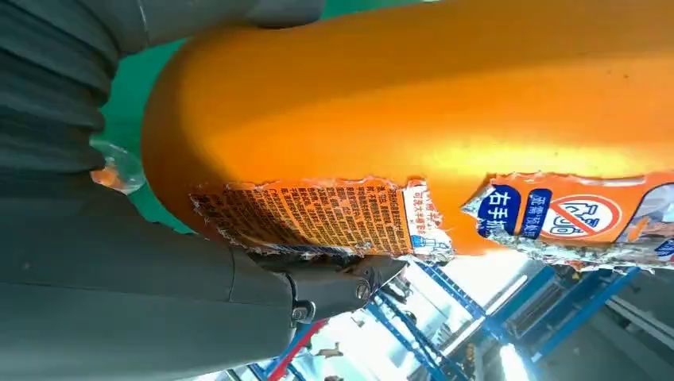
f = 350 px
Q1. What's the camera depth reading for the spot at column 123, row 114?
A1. 30.9 centimeters

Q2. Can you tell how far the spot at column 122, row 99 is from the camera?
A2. 29.7 centimeters

